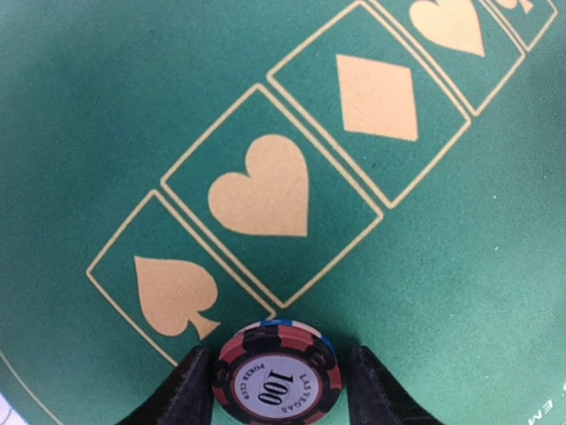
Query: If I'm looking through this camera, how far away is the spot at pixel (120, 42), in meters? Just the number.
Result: 0.082
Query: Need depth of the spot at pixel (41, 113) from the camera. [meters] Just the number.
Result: 0.085
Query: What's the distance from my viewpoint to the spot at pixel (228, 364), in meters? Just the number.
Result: 0.080
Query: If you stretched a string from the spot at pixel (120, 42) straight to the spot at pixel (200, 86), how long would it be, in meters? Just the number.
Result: 0.036
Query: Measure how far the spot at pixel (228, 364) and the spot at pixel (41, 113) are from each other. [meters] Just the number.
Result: 0.111
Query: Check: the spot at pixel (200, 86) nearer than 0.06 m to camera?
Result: no
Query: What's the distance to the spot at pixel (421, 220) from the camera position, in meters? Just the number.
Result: 0.088
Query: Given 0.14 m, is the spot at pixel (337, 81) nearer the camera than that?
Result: yes
